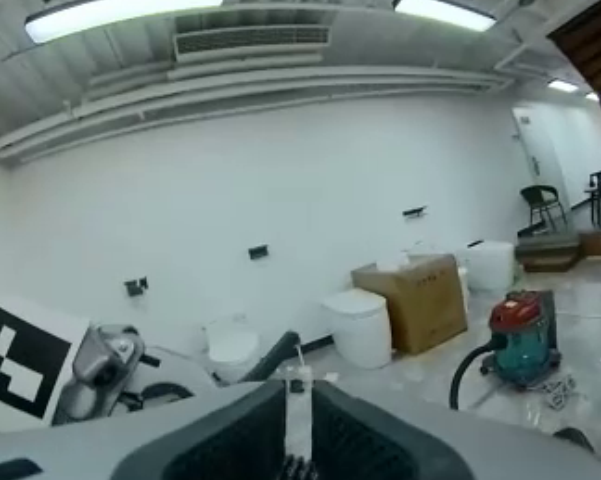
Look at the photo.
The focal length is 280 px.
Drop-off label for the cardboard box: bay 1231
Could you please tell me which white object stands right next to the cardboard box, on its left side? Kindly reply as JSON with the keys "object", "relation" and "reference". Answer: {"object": "white toilet", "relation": "next to", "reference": "cardboard box"}
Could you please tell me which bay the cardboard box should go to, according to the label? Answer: The cardboard box should go to bay 1231.
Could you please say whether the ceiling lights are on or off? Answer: The ceiling lights are on.
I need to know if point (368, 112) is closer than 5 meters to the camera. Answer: Yep.
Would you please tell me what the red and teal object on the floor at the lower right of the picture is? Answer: It is a vacuum cleaner with a dark hose.
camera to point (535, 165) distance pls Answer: Its depth is about 3.8 meters.
